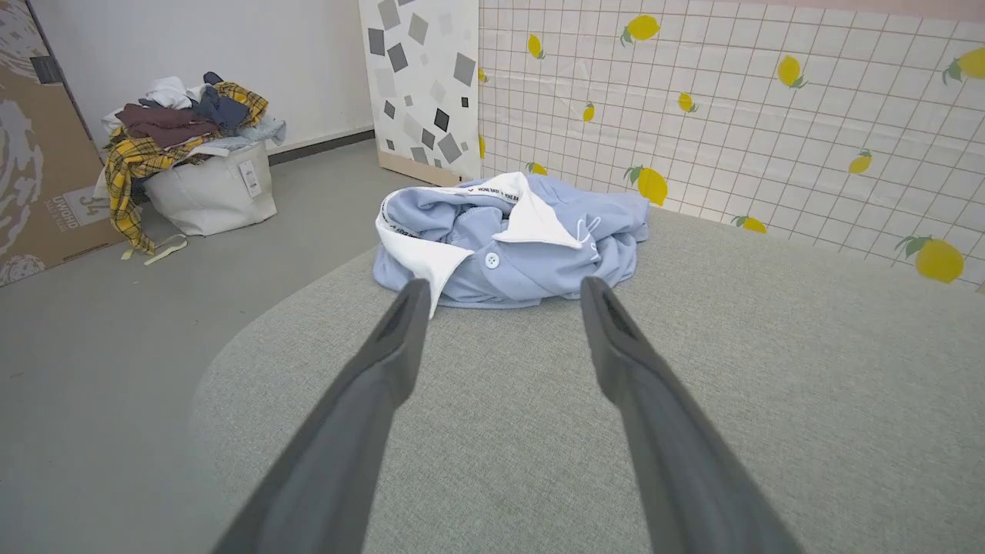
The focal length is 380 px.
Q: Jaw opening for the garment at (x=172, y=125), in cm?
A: Approx. 9.8 centimetres
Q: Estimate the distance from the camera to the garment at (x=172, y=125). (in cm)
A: Approx. 92.2 centimetres
